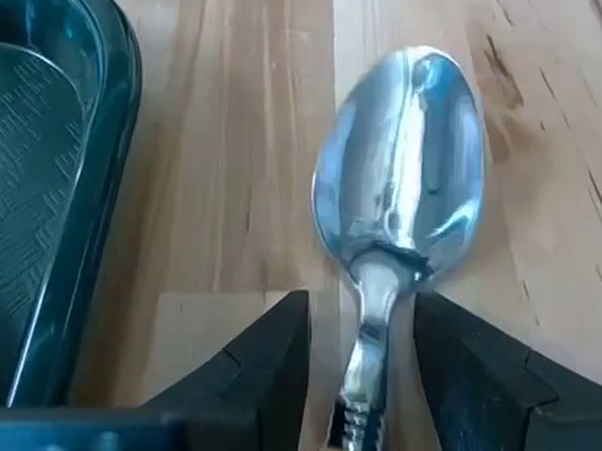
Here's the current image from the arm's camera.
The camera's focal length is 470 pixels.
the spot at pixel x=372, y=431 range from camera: 0.086 metres
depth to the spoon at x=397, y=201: 0.101 metres
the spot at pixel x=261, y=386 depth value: 0.063 metres
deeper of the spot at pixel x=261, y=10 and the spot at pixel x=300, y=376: The spot at pixel x=261, y=10
